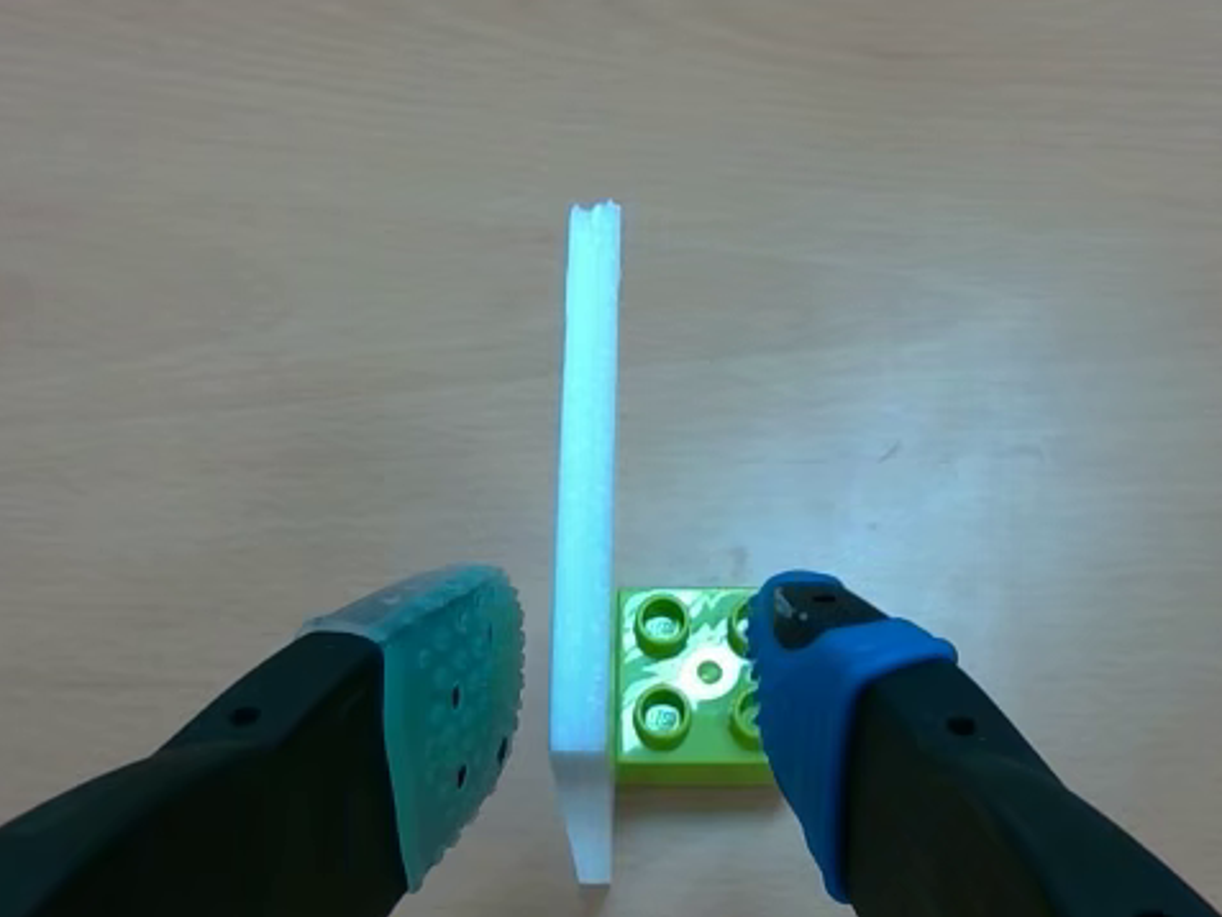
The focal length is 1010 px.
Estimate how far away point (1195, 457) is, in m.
0.215
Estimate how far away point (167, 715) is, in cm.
18.5
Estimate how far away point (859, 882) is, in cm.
10.4
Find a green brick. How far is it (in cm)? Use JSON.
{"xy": [687, 703], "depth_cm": 16.8}
